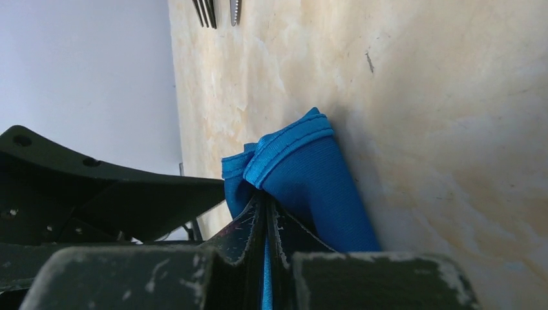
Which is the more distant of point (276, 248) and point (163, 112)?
point (163, 112)

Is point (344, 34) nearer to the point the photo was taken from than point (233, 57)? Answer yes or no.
yes

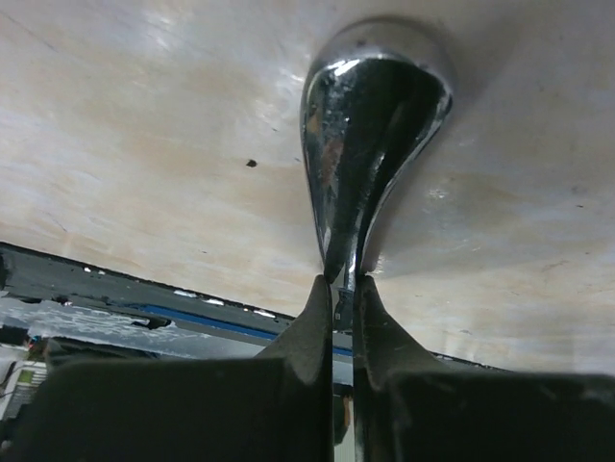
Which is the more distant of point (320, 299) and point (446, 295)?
point (446, 295)

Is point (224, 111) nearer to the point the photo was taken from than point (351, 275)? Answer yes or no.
yes

